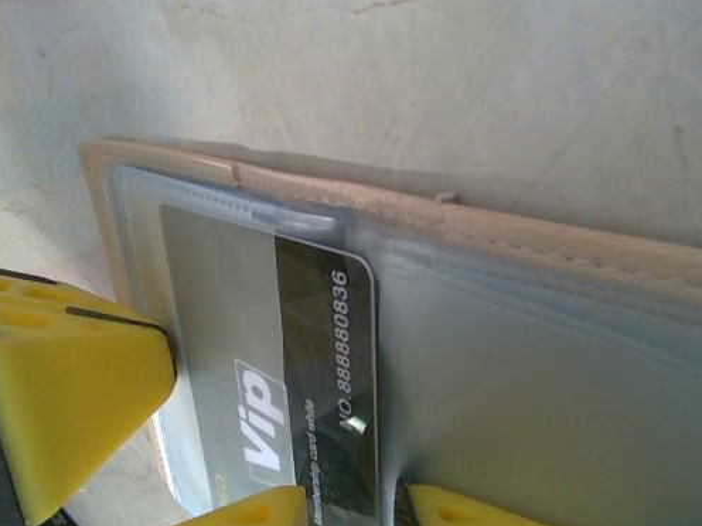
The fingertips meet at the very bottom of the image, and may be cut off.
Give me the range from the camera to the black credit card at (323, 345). 9.1 cm
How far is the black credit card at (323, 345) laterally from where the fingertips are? 0.5 cm left
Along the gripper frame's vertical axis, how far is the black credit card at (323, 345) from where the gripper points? 2.6 cm up
